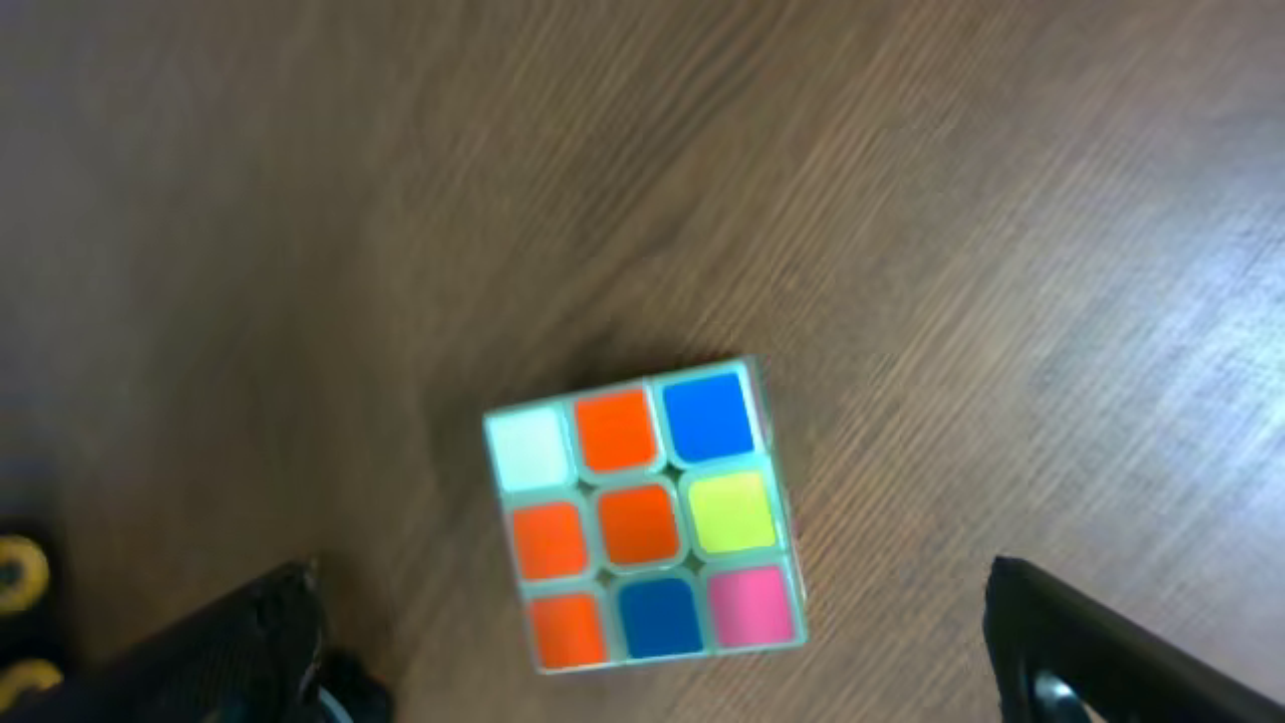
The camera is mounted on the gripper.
gripper opening for the colour cube ... 2.2 inches
depth at the colour cube ... 5.0 inches
